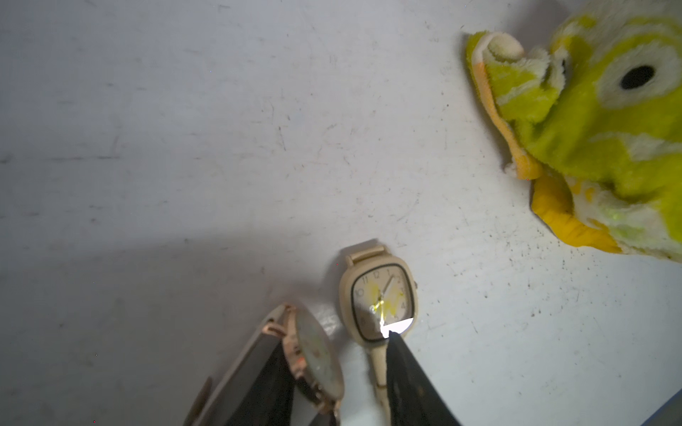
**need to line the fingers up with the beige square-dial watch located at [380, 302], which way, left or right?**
Right

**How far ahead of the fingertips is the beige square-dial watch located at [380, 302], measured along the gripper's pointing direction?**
0.011m

